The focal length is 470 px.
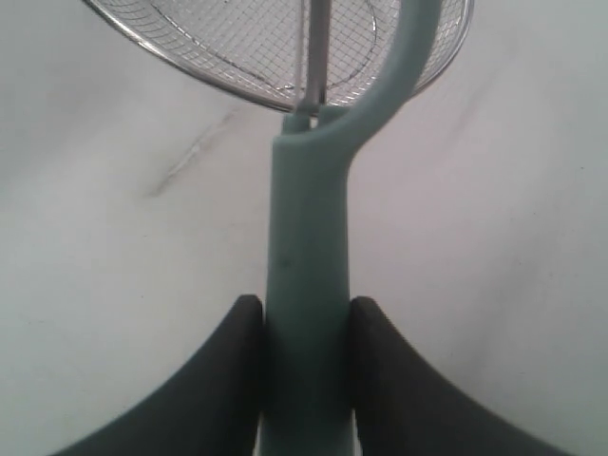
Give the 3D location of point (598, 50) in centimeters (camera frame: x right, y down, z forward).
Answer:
(23.3, -12.4, 37.3)

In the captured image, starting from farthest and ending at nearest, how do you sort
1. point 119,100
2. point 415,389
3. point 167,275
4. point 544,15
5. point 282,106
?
point 544,15 → point 119,100 → point 167,275 → point 282,106 → point 415,389

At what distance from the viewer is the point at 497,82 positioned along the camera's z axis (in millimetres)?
356

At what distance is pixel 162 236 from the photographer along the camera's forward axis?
0.302m

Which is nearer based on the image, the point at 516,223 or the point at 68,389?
the point at 68,389

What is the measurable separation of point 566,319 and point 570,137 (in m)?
0.134

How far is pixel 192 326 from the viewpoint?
0.955 ft

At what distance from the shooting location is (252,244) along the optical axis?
0.307 meters

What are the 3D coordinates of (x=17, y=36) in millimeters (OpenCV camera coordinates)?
(-193, -116, 320)

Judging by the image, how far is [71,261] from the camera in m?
0.292

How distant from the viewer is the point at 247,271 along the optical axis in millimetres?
303

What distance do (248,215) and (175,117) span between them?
8.4 centimetres

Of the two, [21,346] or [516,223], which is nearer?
[21,346]

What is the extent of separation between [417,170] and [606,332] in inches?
6.58

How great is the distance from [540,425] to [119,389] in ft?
0.860

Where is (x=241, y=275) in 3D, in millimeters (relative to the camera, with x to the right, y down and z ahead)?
(-39, 43, 302)

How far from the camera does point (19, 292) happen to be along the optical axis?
0.932ft

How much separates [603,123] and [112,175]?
358mm

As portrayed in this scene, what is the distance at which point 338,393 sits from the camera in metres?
0.103

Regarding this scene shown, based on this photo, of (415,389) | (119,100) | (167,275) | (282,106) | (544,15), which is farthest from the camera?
(544,15)

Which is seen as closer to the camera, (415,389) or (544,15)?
(415,389)

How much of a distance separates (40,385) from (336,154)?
25.7 cm

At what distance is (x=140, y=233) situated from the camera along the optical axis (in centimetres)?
30.0
